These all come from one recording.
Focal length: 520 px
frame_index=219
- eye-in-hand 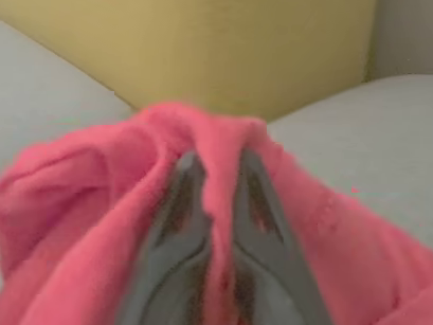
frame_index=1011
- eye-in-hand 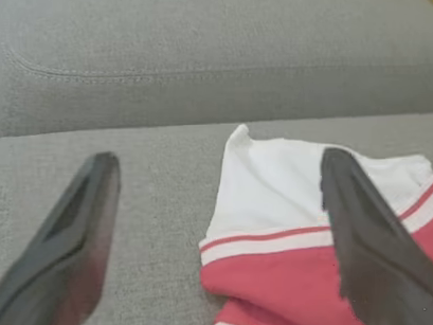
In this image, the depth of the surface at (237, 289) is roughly 0.238 metres.
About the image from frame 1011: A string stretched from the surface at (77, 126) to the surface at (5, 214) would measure 0.197 metres.
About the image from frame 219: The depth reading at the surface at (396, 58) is 0.717 metres.
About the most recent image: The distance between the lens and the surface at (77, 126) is 0.470 metres.
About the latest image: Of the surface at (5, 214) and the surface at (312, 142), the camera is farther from the surface at (312, 142).
